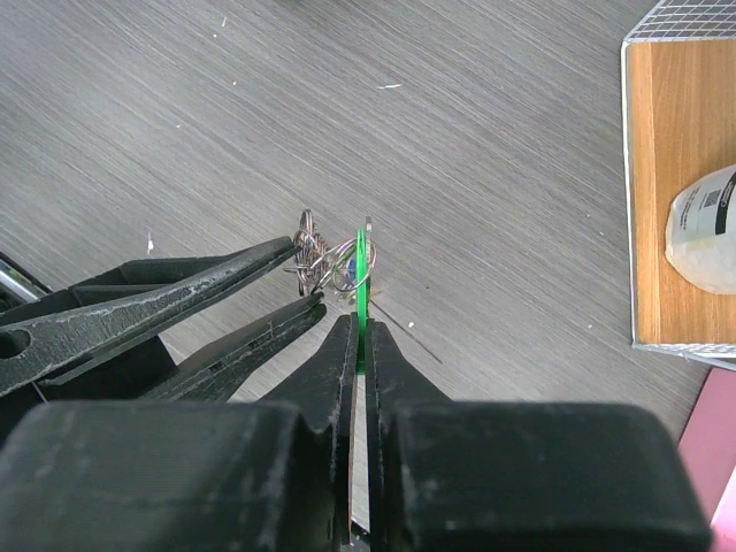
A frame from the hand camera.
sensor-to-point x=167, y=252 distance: 18.0 in
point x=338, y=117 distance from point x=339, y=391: 16.1 in
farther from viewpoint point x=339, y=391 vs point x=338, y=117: Point x=338, y=117
